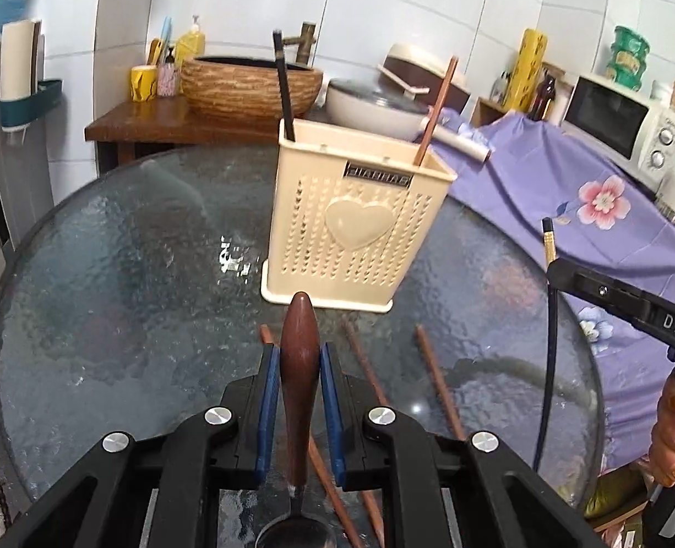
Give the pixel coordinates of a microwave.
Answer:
(627, 126)

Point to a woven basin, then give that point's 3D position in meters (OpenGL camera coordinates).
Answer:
(247, 88), at (-0.194, 0.419, -0.658)

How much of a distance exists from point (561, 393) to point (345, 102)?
2.461 feet

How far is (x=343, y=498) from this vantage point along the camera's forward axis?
0.19 m

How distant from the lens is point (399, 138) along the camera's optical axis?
2.662 ft

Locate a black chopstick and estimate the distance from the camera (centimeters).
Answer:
(284, 82), 24.4 centimeters

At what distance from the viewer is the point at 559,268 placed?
0.17 m

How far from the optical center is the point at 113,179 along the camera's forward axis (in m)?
0.42

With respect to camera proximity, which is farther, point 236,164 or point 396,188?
point 236,164

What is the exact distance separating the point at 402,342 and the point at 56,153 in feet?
3.17

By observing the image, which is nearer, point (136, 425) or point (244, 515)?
point (244, 515)

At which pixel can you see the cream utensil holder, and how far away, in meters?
(354,236), 0.280 meters

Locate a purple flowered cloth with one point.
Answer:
[594, 203]

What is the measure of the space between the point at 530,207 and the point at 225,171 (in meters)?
0.75

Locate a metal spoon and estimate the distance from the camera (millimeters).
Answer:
(297, 363), 112 millimeters

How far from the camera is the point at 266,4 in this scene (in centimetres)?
83.6

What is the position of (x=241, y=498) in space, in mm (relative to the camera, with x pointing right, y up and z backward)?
(-57, -145, -175)

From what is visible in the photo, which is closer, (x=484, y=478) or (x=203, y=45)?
(x=484, y=478)

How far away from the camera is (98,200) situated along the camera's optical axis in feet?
1.23

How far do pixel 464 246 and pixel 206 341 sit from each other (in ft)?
1.35

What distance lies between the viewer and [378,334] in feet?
1.05

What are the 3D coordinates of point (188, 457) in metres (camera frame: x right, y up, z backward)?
(-0.032, -0.041, -0.061)

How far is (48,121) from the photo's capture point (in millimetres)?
575
